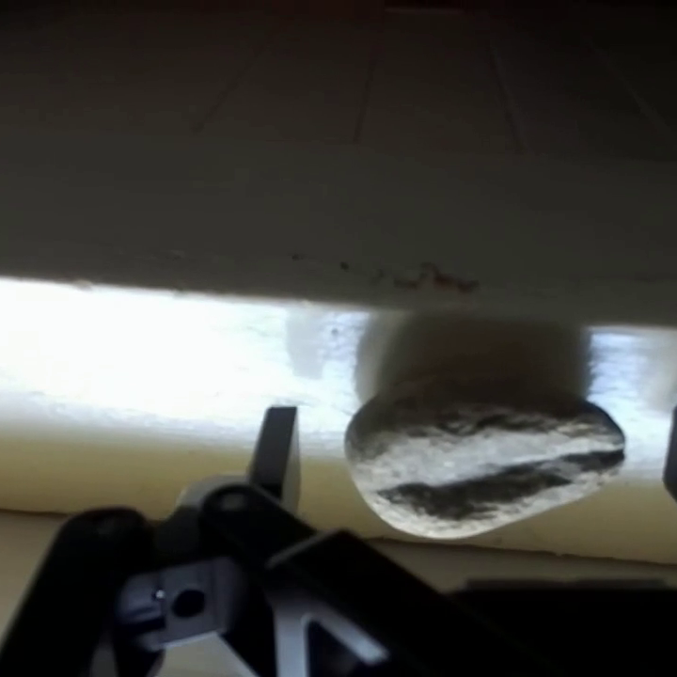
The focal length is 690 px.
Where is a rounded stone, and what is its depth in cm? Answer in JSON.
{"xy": [478, 449], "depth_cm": 14.3}
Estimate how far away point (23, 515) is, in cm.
20.8
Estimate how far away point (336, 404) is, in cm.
17.2
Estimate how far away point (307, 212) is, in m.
0.20
